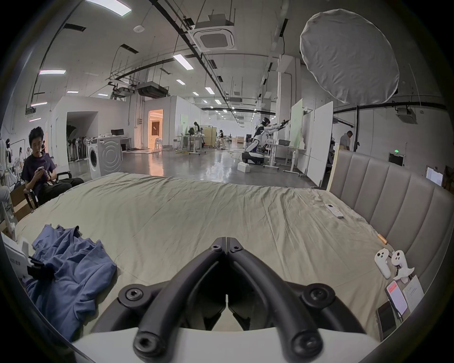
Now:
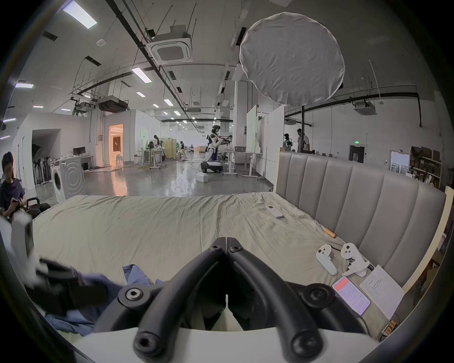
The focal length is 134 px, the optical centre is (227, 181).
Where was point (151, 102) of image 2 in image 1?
[191, 90]
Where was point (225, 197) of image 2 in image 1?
[283, 190]
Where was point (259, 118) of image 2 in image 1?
[305, 112]
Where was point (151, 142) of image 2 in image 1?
[191, 129]
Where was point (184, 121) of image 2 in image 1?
[224, 110]
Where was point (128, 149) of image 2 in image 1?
[168, 134]
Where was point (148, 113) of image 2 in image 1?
[189, 100]
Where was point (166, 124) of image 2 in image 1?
[205, 113]
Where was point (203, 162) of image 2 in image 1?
[245, 153]
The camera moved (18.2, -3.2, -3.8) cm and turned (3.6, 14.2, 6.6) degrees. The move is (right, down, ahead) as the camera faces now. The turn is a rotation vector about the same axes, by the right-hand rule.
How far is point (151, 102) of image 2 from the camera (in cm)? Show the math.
Match in image 1: (191, 90)
Lens distortion: too large to triangulate
Estimated depth ≈ 616.5 cm
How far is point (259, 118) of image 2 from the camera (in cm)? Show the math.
Match in image 1: (305, 112)
Lens distortion: too large to triangulate
Estimated depth ≈ 386.7 cm
